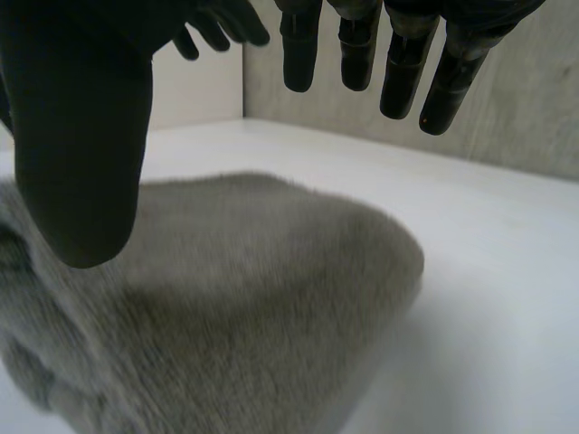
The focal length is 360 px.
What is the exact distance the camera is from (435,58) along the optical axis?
2.008 feet

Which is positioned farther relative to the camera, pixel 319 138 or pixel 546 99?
pixel 319 138

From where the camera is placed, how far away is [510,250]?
0.355 meters

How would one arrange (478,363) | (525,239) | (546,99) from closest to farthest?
(478,363) < (525,239) < (546,99)

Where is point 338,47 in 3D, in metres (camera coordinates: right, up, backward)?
(0.108, 0.342, -0.729)

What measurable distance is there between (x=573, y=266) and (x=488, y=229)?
0.272ft

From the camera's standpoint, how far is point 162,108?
774mm

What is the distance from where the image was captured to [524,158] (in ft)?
1.864

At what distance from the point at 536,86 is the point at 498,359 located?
47.7cm

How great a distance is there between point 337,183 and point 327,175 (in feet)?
0.122

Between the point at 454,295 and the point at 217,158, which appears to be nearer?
the point at 454,295

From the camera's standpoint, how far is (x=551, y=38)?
19.89 inches

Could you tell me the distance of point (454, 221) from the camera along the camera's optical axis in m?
0.410

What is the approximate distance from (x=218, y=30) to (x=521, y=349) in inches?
12.72

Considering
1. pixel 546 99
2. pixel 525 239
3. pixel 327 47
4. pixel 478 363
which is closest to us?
pixel 478 363

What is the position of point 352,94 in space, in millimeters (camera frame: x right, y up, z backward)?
(137, 248, -739)

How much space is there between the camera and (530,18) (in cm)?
51.5

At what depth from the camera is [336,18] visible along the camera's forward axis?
713 millimetres

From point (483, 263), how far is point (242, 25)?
0.974 ft

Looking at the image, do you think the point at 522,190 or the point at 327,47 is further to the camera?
the point at 327,47

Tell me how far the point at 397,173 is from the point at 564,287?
286 mm

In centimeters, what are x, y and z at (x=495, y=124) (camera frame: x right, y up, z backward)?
(34.4, 14.8, -58.3)

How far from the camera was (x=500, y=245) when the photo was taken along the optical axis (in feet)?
1.192
